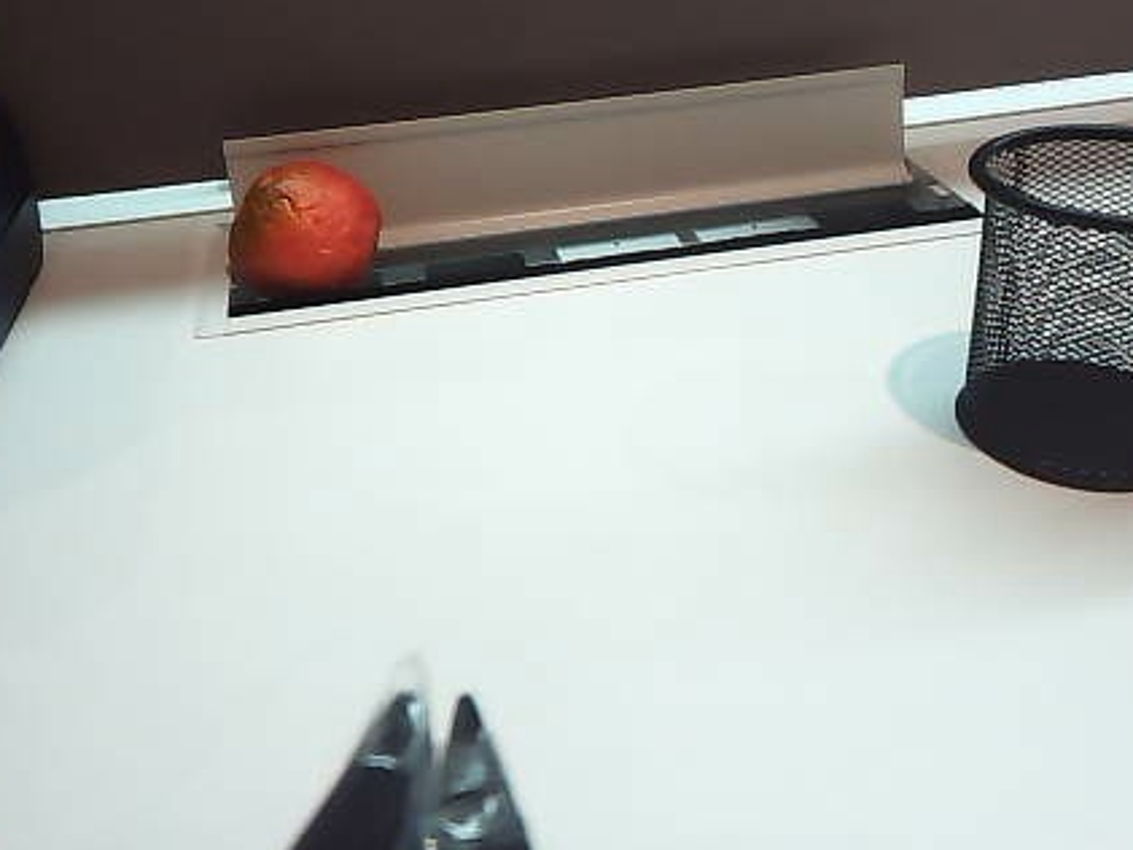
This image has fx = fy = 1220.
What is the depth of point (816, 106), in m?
0.671
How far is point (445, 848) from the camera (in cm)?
7.9
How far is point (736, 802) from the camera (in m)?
0.300
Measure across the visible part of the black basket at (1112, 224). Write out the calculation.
Physical size: about 12.5 cm
Edges: (1103, 487), (1123, 127)
Apparent size = sqrt((1123 - 1103)^2 + (487 - 127)^2) = 361 px
